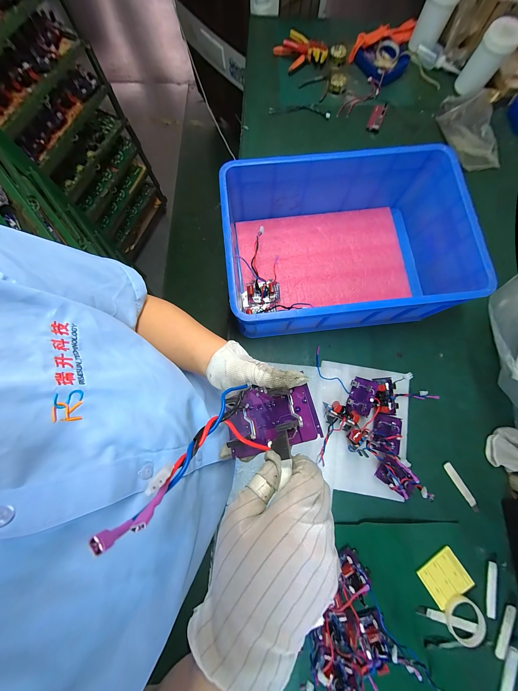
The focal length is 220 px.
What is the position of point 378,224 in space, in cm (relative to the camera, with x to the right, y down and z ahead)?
(39.5, -40.0, 74.4)

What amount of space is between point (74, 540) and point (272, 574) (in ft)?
0.445

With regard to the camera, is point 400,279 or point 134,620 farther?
point 400,279

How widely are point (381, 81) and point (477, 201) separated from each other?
1.985 feet

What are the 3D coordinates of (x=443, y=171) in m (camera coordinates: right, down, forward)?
(0.504, -0.476, 0.614)

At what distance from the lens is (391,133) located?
0.857 m

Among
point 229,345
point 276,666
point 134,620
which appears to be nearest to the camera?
point 276,666

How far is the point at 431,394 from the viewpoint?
2.148 ft

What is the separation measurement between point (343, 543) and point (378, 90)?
156.8 centimetres

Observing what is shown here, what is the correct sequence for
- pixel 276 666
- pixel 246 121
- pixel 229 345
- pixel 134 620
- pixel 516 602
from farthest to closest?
1. pixel 246 121
2. pixel 516 602
3. pixel 229 345
4. pixel 134 620
5. pixel 276 666

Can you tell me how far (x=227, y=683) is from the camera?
0.128 metres

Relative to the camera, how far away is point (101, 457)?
6.71 inches

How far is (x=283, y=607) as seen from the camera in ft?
0.462

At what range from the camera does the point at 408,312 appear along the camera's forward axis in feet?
2.017

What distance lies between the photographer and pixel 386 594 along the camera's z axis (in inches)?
22.33

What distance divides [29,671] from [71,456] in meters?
0.110

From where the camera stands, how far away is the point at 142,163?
124.9 centimetres

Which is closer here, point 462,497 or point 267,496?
point 267,496

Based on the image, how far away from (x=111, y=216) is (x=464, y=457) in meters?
1.798

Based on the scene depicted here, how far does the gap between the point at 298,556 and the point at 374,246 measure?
32.53 inches

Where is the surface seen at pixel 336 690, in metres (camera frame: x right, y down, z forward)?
(0.173, 0.765, 0.498)

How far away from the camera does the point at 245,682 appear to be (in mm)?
128

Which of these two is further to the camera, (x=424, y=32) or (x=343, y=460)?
(x=424, y=32)
